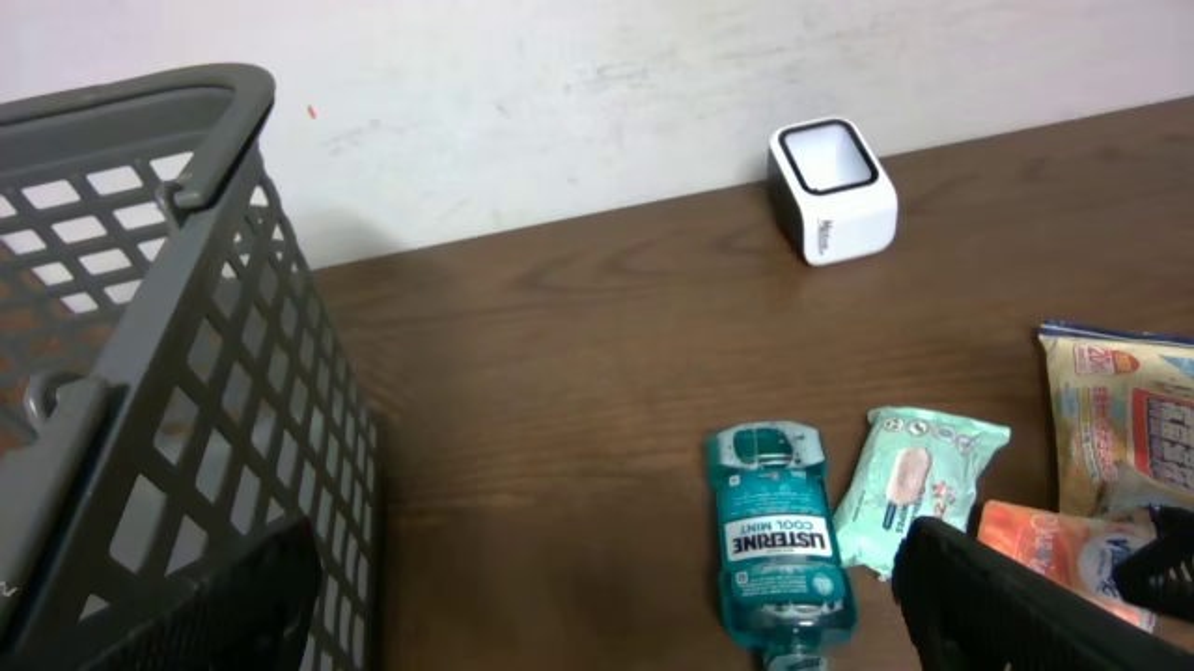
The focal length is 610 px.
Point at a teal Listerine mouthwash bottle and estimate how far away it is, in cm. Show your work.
Position in the image: (790, 614)
Endpoints: (722, 553), (834, 540)
Span in the image = sqrt((834 - 722)^2 + (553 - 540)^2) = 113 px
Physical span ≈ 6.3 cm
Depth = focal length * physical span / span in the image = 610 * 6.3 / 113 = 34.0 cm
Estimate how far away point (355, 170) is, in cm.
60.9
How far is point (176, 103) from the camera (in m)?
0.314
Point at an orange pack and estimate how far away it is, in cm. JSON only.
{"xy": [1071, 548], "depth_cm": 30.2}
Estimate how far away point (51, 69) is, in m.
0.516
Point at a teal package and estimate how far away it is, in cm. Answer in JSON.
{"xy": [930, 448], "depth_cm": 37.4}
